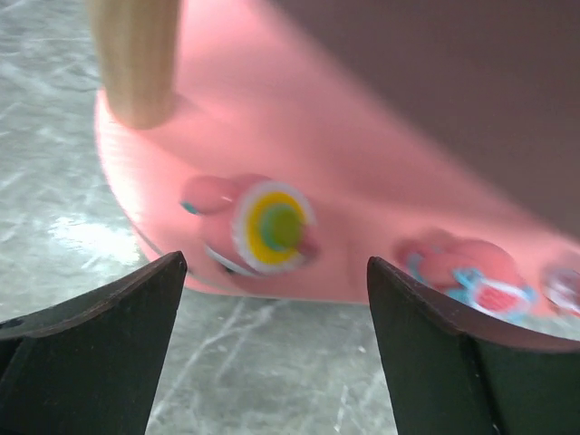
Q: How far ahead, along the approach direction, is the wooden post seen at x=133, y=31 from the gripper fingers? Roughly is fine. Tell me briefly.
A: Close to 34 millimeters.
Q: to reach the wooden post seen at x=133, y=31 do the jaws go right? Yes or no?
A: no
